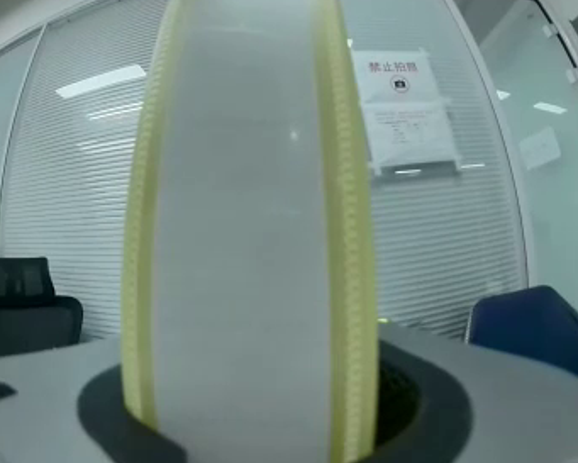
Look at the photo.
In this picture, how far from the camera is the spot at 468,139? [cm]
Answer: 79.0 cm.
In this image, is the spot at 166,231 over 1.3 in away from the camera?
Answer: Yep.
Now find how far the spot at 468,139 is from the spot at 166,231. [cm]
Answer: Somewhere around 105.2 cm.
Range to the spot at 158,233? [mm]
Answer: Roughly 59 mm.
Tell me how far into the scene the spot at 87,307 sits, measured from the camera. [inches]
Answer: 30.2 in or so.
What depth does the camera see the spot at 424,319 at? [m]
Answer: The camera is 0.762 m from the spot at 424,319.
